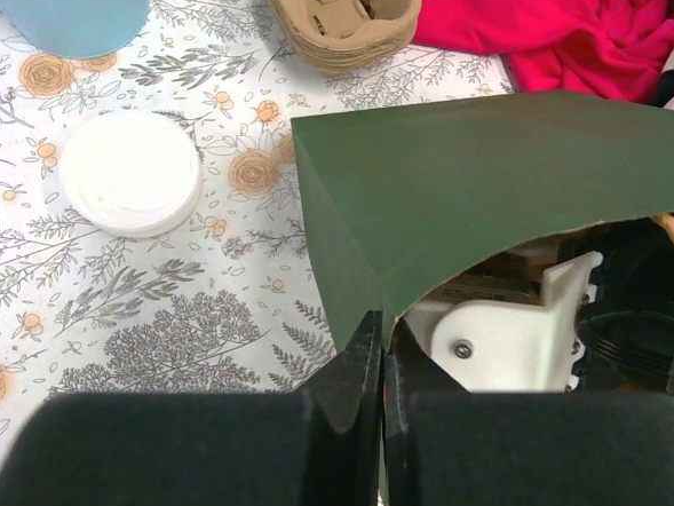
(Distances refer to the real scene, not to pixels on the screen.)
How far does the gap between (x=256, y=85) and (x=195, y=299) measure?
18.5 centimetres

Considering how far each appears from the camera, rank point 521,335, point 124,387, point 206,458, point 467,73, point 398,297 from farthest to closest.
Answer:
point 467,73
point 124,387
point 521,335
point 398,297
point 206,458

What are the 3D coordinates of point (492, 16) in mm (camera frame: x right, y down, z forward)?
(139, -212, 426)

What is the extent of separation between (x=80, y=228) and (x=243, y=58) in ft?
0.619

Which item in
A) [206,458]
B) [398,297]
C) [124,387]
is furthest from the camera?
[124,387]

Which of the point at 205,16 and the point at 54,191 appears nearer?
the point at 54,191

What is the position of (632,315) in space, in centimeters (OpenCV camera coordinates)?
(10.4, 2.2, 16.3)

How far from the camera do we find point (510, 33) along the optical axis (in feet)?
1.378

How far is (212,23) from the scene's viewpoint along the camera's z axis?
43.6 centimetres

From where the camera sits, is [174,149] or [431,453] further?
[174,149]

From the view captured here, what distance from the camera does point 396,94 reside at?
16.87 inches

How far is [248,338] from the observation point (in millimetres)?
380

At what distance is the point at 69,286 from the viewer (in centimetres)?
38.4

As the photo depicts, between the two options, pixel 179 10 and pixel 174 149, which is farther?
pixel 179 10

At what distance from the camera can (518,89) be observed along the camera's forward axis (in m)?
0.434

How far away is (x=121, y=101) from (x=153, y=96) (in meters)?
0.025

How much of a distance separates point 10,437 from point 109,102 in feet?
0.842

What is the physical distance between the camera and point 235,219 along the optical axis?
1.310 ft

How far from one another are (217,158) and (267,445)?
1.304ft

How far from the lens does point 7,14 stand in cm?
39.1

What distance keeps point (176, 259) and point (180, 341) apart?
0.062 meters

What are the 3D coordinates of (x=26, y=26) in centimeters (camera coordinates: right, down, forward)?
(-23.0, -16.9, 39.5)

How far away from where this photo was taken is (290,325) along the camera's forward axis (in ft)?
1.257
